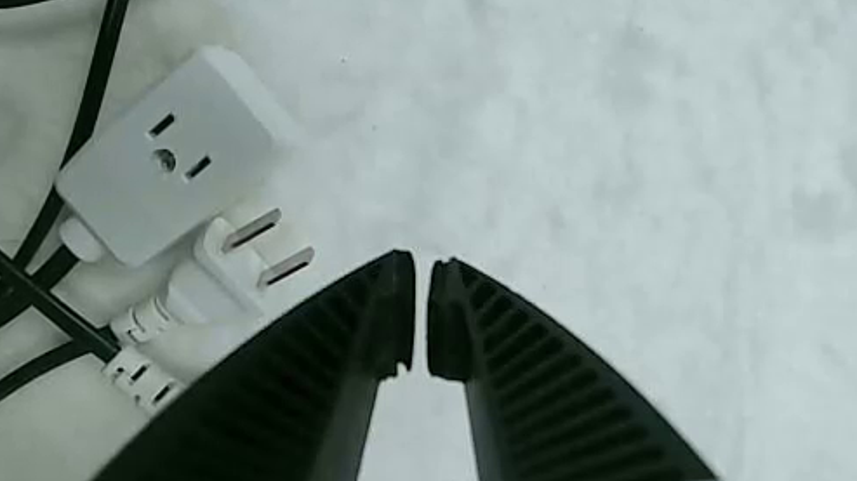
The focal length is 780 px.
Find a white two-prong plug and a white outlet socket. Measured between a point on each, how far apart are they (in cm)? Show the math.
White two-prong plug: at (226, 276), depth ≈ 18.0 cm
White outlet socket: at (192, 146), depth ≈ 17.3 cm
Difference in the image plane ≈ 3.0 cm
Depth difference = 18.0 - 17.3 = 0.7 cm
Straight-line distance = √(difference in the image plane² + depth difference²) = √(3.0² + 0.7²) = 3.1 cm
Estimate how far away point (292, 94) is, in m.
0.193
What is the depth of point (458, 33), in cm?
19.3
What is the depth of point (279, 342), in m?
0.110
